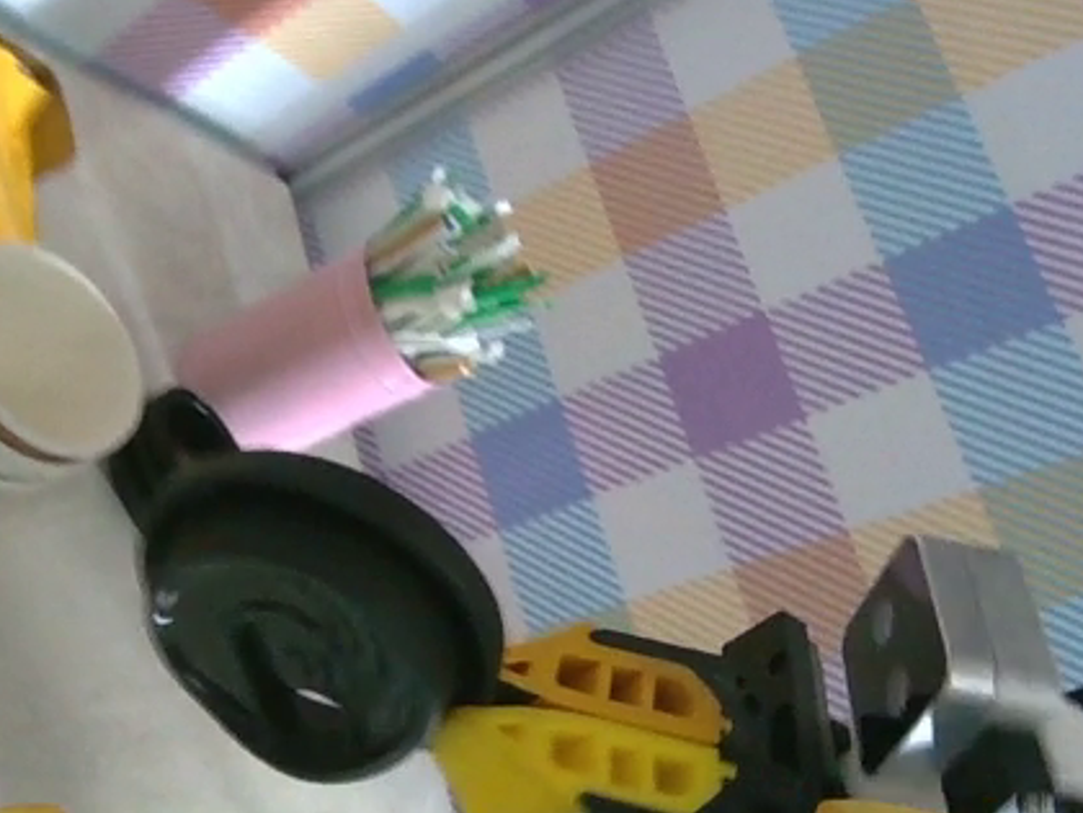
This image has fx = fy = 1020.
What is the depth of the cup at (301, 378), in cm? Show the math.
Actual span ≈ 9.8 cm
Endpoints: (261, 302), (331, 434)
Span in pixels = √((331 - 261)² + (434 - 302)²) = 149 px
Distance = focal length × actual span / span in pixels = 1020 × 9.8 / 149 = 67.1 cm
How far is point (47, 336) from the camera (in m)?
0.388
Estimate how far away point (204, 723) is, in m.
0.590
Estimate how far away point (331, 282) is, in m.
0.632
